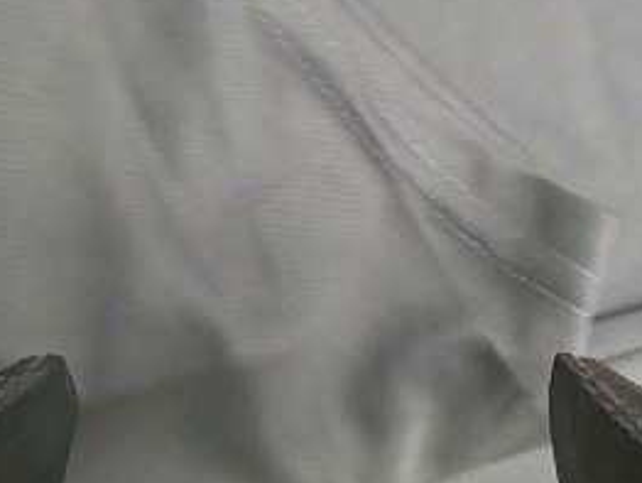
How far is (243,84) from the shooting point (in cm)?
17.8

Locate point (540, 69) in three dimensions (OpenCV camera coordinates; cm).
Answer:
(4.8, -3.7, 21.0)

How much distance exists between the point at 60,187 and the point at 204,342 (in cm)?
3.9

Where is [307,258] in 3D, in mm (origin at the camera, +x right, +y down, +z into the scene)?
(-3, 3, 188)

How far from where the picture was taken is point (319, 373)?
0.192 metres

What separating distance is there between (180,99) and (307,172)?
0.029 meters

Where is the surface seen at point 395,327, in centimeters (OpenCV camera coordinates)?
(1.6, 1.8, 19.9)

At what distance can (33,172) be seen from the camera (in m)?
0.162

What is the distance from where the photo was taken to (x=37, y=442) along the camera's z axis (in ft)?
0.453

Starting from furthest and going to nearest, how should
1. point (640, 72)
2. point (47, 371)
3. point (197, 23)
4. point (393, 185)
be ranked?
point (640, 72) → point (393, 185) → point (197, 23) → point (47, 371)

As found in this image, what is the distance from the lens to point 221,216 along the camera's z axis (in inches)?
7.04

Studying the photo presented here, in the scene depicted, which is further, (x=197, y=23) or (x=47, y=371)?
(x=197, y=23)

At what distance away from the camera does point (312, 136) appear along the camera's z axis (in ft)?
0.608

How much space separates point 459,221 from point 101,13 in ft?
0.278

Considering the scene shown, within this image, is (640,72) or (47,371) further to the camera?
(640,72)

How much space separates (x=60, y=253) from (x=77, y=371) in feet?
0.069

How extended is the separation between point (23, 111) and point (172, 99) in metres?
0.026

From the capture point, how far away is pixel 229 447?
0.605 ft

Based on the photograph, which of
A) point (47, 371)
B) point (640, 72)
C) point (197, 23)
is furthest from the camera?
point (640, 72)

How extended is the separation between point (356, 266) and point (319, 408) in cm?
3.0

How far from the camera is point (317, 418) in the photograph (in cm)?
19.3

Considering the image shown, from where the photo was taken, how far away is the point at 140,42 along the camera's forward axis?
16.8cm

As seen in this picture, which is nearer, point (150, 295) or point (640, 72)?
point (150, 295)
